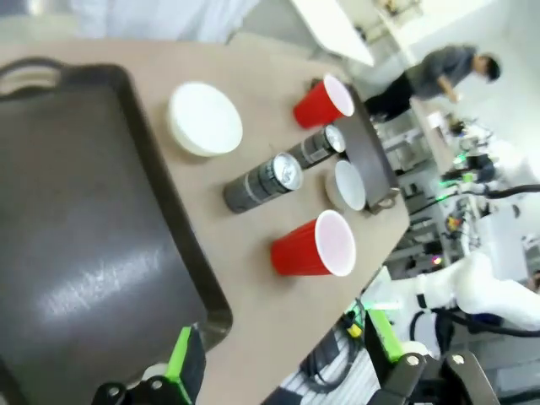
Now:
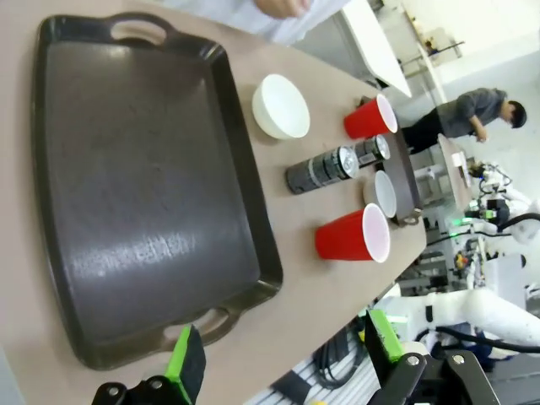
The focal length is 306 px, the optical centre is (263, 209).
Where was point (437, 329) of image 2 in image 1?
[432, 310]
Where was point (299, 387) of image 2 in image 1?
[289, 400]
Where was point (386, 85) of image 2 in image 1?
[343, 58]
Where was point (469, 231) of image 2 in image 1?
[456, 192]
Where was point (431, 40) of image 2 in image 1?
[390, 3]
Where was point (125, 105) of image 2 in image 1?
[23, 168]
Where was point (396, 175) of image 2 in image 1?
[364, 158]
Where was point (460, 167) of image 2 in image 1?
[437, 128]
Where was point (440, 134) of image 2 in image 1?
[411, 98]
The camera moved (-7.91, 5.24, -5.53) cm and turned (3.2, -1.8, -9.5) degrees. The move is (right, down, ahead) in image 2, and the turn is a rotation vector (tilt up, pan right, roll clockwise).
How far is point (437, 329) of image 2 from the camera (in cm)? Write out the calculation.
Same point in image 1: (432, 310)
Lens distortion: too large to triangulate
Depth by eye ≈ 82.5 cm
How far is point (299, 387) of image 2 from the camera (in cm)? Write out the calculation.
Same point in image 1: (289, 400)
Lens distortion: too large to triangulate
Depth by eye ≈ 63.5 cm
